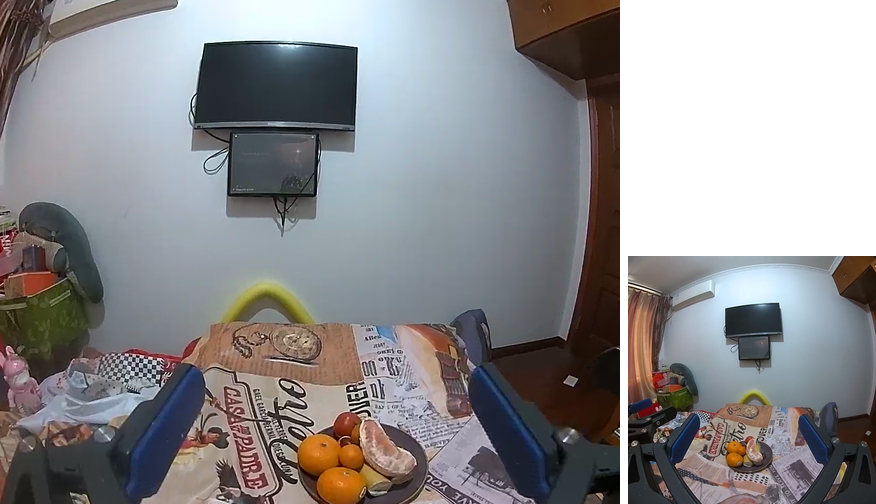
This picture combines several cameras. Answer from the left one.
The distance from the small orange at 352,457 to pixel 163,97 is 1.60 m.
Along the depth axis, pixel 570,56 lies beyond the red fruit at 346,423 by 0.74 m.
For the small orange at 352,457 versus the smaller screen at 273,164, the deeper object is the smaller screen.
